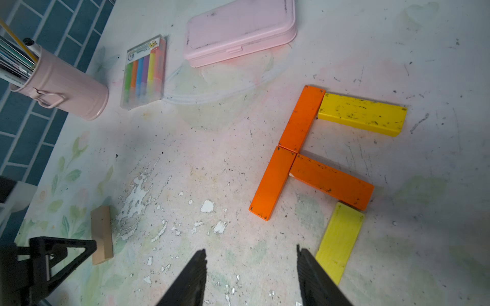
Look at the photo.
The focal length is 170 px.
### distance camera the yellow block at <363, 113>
roughly 208 millimeters

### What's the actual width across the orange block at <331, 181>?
roughly 30 millimeters

